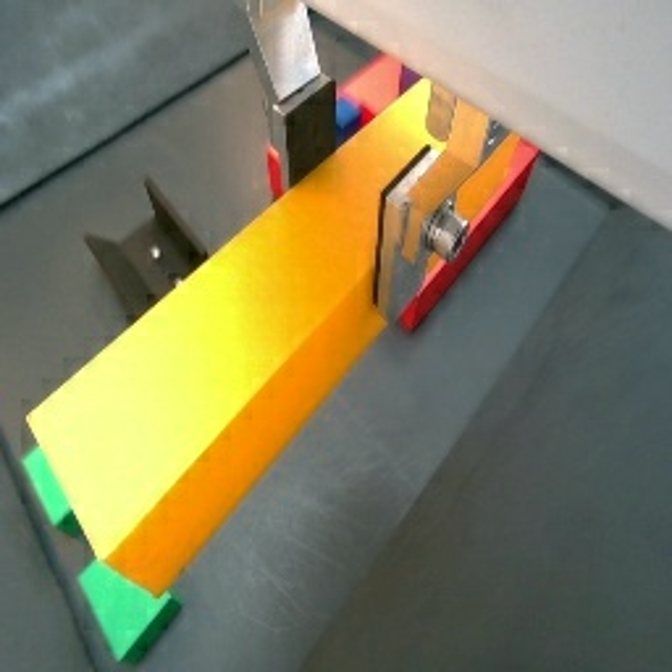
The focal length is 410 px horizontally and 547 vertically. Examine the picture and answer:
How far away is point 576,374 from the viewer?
0.344 m

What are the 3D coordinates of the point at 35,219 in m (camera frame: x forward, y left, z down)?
(0.507, 0.366, -0.109)

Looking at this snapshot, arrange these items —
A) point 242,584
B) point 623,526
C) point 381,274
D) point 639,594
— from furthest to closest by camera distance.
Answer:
point 242,584 → point 623,526 → point 639,594 → point 381,274

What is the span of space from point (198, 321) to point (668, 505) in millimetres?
256

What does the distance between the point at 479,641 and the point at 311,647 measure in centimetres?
14.0

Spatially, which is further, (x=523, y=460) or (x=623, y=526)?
(x=523, y=460)

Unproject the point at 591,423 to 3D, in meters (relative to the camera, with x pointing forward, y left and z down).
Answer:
(0.298, -0.193, 0.049)

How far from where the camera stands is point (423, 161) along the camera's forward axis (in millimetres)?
123

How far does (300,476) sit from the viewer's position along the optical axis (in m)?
0.373

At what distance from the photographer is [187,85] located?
61.5 centimetres

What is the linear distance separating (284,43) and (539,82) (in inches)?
3.93

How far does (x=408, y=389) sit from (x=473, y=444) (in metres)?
0.076

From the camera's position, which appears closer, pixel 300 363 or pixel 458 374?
pixel 300 363

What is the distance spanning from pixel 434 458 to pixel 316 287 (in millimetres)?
283

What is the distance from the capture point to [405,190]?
0.118 metres

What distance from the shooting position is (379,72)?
1.775 ft

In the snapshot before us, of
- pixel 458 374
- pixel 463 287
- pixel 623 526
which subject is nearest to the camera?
pixel 623 526

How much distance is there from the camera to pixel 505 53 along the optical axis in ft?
0.198

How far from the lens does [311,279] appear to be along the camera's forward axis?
136 millimetres

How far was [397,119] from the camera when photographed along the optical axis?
0.177 m

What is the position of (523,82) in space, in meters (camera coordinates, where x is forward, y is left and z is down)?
(0.061, -0.029, -0.028)

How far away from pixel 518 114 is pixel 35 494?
1.448 feet

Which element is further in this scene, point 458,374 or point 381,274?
point 458,374
